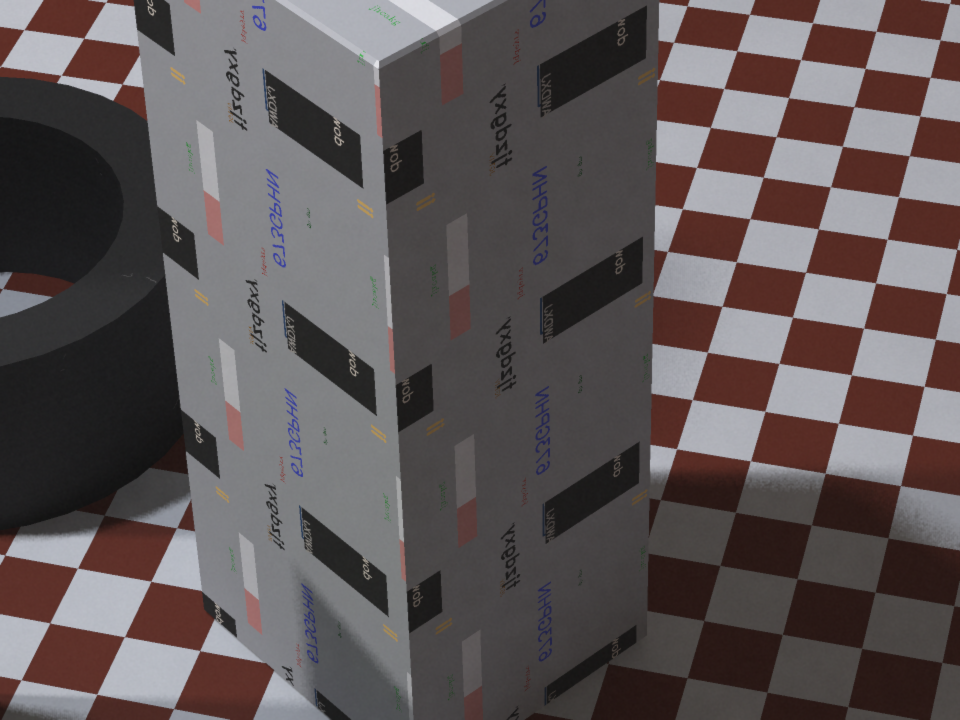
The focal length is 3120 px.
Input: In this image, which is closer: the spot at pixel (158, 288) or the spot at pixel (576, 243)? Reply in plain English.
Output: Pretty sure it's the spot at pixel (576, 243).
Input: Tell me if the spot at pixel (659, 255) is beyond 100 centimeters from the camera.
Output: No
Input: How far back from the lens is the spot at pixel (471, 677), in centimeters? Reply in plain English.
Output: 63 centimeters from the camera.
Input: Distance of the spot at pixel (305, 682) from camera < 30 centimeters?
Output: No
